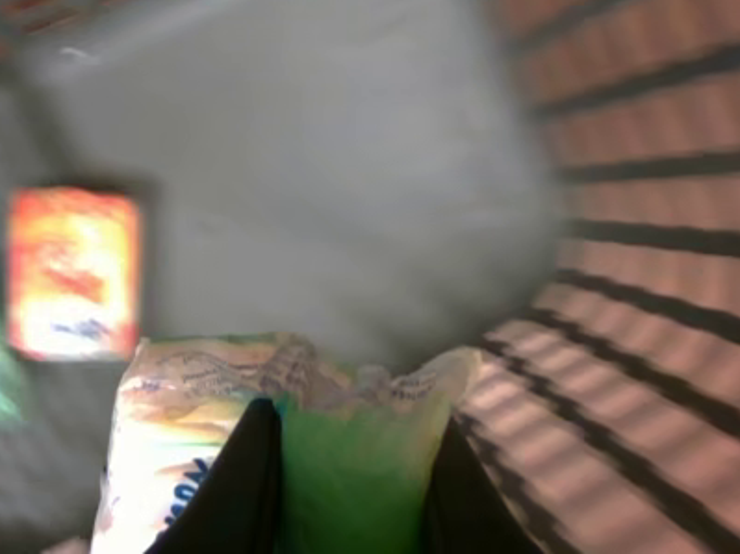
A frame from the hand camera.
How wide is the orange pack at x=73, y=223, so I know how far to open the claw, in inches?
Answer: Probably around 2.2 in.
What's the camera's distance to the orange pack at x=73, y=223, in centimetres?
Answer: About 27.7 cm from the camera.
